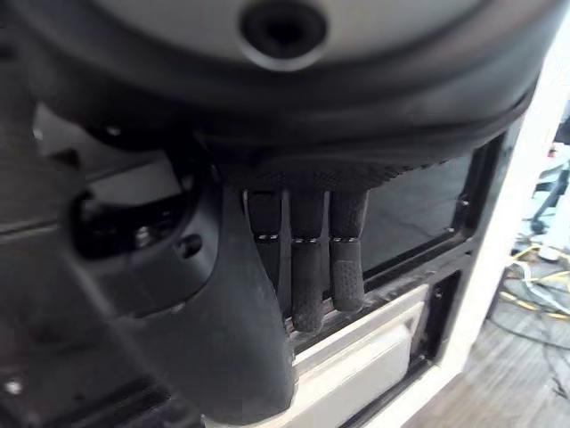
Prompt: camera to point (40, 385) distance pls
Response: 17.4 cm.

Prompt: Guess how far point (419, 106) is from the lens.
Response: 5.1 cm.

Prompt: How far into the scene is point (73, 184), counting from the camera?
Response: 14.0 cm.

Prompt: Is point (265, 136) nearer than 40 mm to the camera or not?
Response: No.

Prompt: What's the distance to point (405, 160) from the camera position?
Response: 6.4 cm.

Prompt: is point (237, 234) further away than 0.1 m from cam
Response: No.

